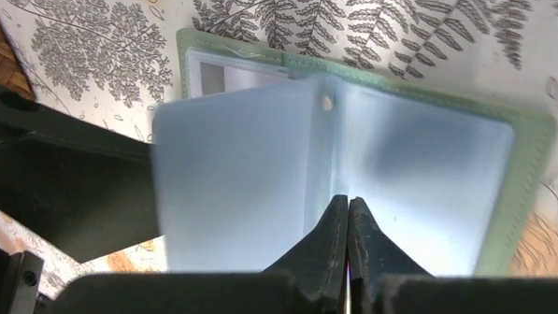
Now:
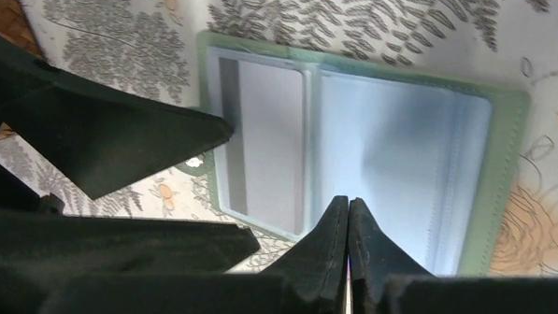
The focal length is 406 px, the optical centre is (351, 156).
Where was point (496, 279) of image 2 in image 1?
on the gripper
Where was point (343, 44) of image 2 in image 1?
[345, 51]
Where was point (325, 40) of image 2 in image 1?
[325, 45]
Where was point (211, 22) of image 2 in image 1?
[197, 18]
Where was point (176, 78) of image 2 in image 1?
[157, 77]
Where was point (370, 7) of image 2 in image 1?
[378, 12]
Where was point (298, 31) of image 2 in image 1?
[295, 33]
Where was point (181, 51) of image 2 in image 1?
[163, 48]
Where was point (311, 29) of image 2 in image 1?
[310, 32]
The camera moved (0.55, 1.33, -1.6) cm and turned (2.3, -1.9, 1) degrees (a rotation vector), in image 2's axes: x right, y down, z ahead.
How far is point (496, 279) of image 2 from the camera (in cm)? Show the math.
In image 1: it moves with the camera, so can't triangulate
Estimated depth ≈ 3.3 cm
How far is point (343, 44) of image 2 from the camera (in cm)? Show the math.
In image 1: (345, 51)
Lens distortion: small
Without the rotation = (345, 51) rotated by (-2.3, 1.9, -1) degrees = (357, 68)
Shift in y = 68 - 44 = 24 px
Pixels from centre = 68 - 156 = -88 px
Depth = (focal length * move down - pixels from centre * move ahead) / shift = (406 * 1.33 - (-88) * (-1.6)) / 24 = (539.98 - 140.8) / 24 = 399.18 / 24 = 16.6 cm
